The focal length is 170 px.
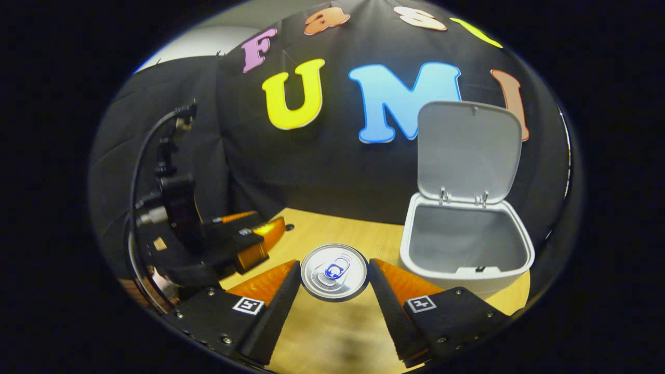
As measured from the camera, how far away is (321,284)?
105mm

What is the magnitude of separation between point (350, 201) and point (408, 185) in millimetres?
231

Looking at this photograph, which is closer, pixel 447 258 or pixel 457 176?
pixel 457 176

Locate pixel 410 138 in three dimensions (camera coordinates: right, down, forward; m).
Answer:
(0.227, -0.178, 0.428)

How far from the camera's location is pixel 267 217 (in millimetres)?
849

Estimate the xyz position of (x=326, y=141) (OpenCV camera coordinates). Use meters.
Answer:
(-0.024, -0.199, 0.550)

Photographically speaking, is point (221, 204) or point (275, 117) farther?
point (221, 204)

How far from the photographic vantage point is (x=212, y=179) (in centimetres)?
78.1

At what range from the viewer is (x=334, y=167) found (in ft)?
1.931

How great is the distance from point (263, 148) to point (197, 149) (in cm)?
42.7

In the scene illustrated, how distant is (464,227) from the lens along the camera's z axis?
0.840 feet

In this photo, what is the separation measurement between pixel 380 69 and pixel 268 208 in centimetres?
85.2

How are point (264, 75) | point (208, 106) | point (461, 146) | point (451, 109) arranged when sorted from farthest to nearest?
point (208, 106) > point (264, 75) > point (461, 146) > point (451, 109)

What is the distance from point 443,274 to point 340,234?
1.598 feet

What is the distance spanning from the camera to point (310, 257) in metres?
0.119

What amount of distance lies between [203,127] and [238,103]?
26.9 cm

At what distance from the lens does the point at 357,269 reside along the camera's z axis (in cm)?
11.0

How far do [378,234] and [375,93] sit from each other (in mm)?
531

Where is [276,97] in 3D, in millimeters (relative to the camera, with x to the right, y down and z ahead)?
(-217, -412, 515)

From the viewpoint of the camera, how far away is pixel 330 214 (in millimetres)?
715

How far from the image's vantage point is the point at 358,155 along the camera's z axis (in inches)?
20.91

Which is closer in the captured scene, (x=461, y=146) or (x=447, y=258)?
(x=461, y=146)

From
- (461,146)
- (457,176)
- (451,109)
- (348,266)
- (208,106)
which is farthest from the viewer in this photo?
(208,106)
